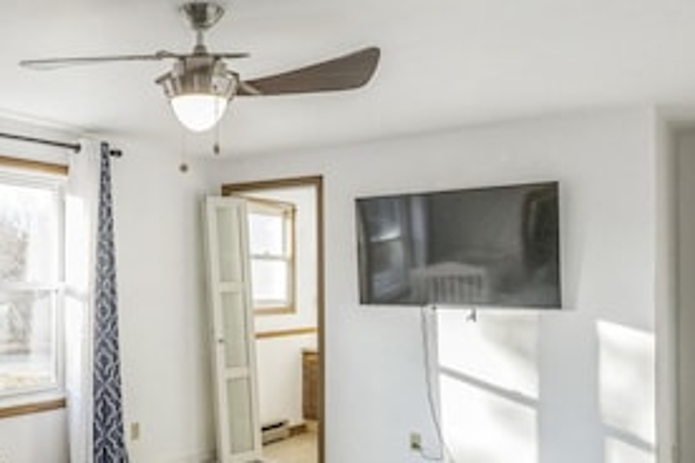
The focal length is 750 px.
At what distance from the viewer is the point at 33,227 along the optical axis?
4.33 metres

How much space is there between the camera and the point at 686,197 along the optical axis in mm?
5106

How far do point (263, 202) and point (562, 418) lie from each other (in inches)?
129

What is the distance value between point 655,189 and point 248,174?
2.65 metres

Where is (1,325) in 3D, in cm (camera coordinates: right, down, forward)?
(-203, 55, 406)

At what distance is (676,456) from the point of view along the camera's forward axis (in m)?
4.97

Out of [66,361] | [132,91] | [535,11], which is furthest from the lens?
[66,361]

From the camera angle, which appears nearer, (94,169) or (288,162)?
(94,169)

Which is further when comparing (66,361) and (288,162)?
(288,162)

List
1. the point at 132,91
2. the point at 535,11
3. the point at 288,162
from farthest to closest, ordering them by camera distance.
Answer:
1. the point at 288,162
2. the point at 132,91
3. the point at 535,11

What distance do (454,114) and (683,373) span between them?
87.8 inches

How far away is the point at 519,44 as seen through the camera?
320 centimetres

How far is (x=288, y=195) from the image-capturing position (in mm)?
7101

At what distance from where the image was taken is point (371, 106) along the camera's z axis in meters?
4.15

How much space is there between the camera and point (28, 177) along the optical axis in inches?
165

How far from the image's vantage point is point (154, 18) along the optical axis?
8.64 feet

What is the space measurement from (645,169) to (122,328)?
125 inches

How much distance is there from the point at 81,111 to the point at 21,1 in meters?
1.66

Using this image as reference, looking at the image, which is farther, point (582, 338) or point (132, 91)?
point (582, 338)

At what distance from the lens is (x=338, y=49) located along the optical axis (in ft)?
10.1

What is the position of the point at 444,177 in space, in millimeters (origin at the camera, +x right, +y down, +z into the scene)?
(553, -324, 4848)

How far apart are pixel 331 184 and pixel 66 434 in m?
2.42

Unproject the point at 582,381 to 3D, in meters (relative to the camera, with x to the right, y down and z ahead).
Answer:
(1.25, 0.84, 4.43)
